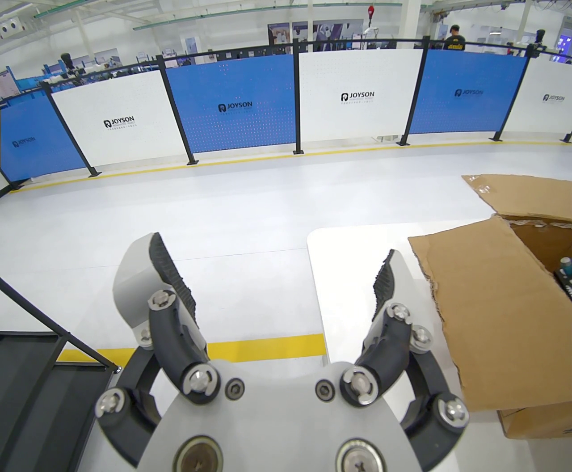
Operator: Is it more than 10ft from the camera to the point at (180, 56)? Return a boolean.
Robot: False
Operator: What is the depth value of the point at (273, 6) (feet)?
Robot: Roughly 20.9ft
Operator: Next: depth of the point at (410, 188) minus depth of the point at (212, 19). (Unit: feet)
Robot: Roughly -15.1ft
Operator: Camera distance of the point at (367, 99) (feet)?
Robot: Roughly 7.8ft
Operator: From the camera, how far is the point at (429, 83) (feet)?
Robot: Roughly 7.5ft
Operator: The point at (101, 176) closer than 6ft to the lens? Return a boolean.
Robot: False
